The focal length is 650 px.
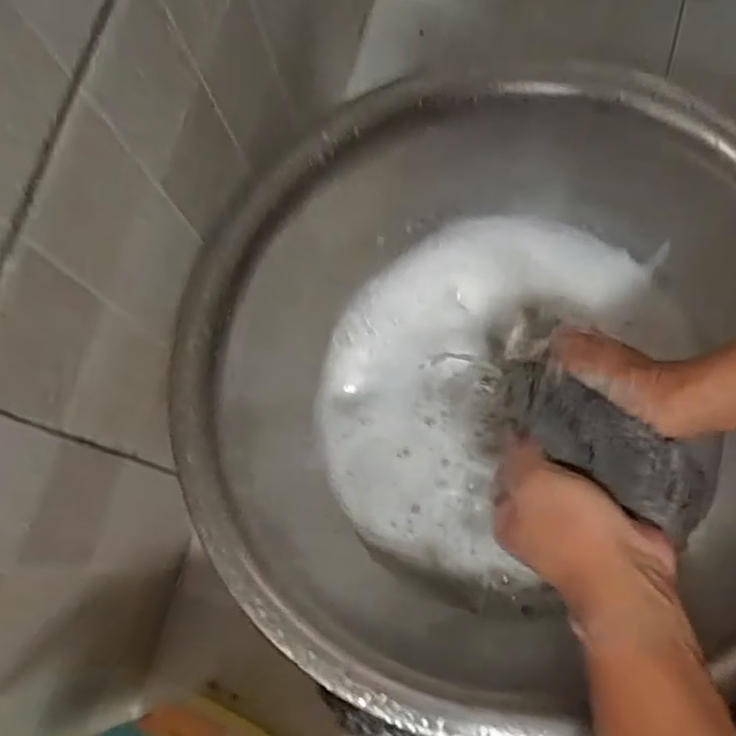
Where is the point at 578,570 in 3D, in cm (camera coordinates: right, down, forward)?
(11.0, 10.6, 31.8)

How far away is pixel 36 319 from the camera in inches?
13.47

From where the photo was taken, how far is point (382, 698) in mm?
366

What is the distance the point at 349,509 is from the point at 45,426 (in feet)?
0.825

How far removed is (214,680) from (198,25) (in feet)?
1.505

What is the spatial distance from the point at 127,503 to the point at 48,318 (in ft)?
0.525

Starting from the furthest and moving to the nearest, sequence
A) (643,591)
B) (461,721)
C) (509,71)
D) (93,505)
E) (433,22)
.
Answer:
(433,22) > (509,71) > (93,505) > (461,721) > (643,591)

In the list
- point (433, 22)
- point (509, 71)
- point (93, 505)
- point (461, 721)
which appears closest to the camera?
point (461, 721)

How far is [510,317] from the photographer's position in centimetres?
56.8

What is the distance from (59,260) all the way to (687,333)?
1.529ft

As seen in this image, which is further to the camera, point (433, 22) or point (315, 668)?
point (433, 22)

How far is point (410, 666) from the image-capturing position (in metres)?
0.397

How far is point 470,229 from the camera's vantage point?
576mm

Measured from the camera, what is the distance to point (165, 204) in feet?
1.383

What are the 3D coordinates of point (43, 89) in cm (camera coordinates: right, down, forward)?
(-13.6, -11.6, 31.9)

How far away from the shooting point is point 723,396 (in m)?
0.338

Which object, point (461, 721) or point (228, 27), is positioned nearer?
point (461, 721)

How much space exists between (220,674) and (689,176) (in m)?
0.556

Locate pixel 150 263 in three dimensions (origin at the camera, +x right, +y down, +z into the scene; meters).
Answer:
(-0.126, -0.059, 0.419)

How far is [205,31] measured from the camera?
1.421 ft

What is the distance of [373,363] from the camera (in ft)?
1.877

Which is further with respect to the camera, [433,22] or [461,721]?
[433,22]

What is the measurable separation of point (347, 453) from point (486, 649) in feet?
0.652
